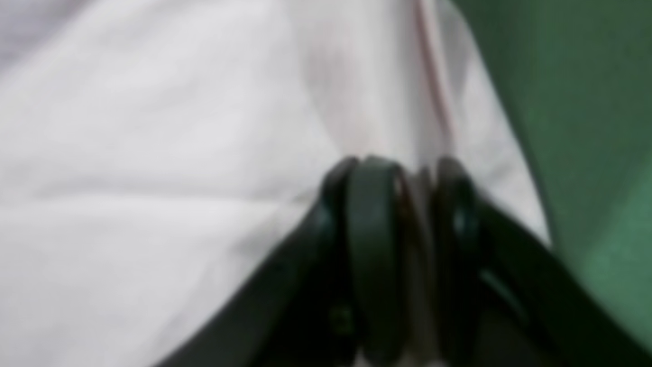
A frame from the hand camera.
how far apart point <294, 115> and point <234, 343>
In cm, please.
roughly 6.6 cm
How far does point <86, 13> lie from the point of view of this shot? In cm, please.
roughly 14.7 cm
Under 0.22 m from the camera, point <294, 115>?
yep
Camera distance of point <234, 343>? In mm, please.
roughly 69 mm
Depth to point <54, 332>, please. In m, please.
roughly 0.125 m
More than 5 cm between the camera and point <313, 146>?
yep
